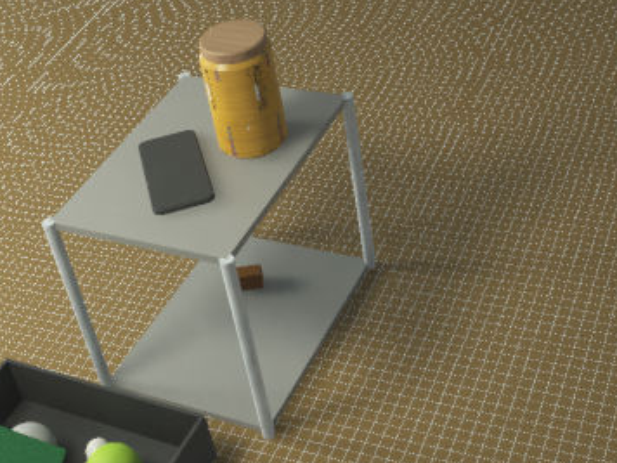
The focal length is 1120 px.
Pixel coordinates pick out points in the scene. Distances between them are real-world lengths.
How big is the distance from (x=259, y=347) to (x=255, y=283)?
115mm

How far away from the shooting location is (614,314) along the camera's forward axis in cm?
145.2

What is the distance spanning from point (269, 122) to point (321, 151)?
1.698 feet

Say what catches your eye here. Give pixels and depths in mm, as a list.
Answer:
- jar (243, 89): 1265 mm
- phone (175, 172): 1319 mm

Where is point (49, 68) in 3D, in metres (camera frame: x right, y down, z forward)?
(-0.506, -0.319, 2.167)

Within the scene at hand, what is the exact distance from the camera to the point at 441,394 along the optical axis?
4.550ft

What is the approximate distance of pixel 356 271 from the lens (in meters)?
1.567

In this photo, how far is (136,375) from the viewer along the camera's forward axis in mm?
1467

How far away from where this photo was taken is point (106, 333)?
5.095 ft

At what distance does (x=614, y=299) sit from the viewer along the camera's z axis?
1.473 metres

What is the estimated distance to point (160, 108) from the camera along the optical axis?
145.0 centimetres

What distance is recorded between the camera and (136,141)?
1398mm

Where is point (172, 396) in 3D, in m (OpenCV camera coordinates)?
(-0.174, 0.210, 1.430)
